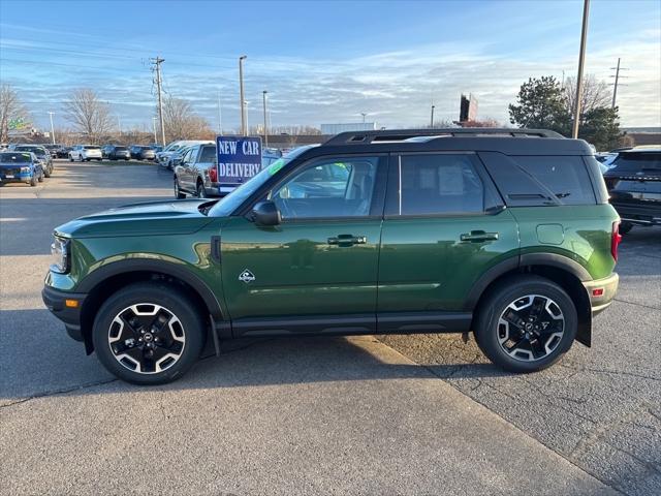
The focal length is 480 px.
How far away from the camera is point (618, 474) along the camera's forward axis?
2734mm

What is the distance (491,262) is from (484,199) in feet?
1.65

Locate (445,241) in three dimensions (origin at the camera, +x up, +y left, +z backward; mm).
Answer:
(52, -890, -3701)

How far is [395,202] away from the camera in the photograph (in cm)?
374

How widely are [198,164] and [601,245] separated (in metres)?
12.0

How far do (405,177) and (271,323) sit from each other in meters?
1.56

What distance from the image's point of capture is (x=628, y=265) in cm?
764

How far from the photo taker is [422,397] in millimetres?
3572

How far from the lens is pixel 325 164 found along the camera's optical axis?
3.80 meters

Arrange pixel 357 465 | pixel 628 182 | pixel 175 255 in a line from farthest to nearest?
pixel 628 182, pixel 175 255, pixel 357 465

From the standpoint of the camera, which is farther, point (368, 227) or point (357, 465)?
point (368, 227)

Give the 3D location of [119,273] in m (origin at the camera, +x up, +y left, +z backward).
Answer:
(-0.19, 1.59, -3.61)

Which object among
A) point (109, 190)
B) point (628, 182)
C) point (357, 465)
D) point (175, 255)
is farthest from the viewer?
point (109, 190)

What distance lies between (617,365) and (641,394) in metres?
0.52

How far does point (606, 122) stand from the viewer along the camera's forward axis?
40.2 meters

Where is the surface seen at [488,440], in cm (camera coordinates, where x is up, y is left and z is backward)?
(-122, -100, -304)

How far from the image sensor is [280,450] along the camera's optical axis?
2.96 m

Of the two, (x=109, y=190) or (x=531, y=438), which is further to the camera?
(x=109, y=190)

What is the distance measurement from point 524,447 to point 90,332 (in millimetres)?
3296

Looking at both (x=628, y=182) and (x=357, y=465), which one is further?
(x=628, y=182)

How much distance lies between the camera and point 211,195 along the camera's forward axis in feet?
40.8

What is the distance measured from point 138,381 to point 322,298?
1570 mm

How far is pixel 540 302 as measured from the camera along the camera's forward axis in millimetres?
3893
